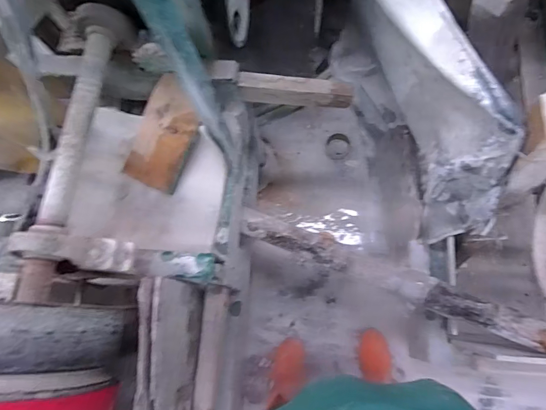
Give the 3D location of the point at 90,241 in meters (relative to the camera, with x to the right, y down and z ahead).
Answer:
(-0.296, 0.058, 0.690)

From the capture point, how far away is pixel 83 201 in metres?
0.894

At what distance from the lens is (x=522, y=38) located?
0.827 meters

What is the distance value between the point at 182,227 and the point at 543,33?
3.075 ft

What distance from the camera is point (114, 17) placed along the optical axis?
738 mm

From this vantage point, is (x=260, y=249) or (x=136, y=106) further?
(x=260, y=249)

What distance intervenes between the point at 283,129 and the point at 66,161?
2.554 ft

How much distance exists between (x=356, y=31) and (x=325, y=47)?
193 mm

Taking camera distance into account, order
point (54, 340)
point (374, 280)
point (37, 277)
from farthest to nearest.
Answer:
point (374, 280)
point (37, 277)
point (54, 340)

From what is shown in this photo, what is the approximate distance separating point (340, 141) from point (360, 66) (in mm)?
255

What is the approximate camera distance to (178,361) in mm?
737

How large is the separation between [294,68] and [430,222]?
82.1cm

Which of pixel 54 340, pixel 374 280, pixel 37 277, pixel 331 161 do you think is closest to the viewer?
pixel 54 340

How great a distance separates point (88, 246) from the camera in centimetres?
68.5

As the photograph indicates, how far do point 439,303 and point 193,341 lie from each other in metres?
0.522

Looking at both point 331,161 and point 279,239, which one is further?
point 331,161

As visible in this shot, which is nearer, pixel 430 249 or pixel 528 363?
pixel 528 363

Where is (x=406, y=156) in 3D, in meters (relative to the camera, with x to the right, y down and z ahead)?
(0.394, -0.141, 1.101)

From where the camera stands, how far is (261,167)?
1.270 metres

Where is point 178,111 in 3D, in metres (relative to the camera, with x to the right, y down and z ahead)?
(-0.199, -0.204, 0.871)

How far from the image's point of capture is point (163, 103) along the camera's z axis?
86.9cm

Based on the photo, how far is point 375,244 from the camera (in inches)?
46.12

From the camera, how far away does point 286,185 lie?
1314mm
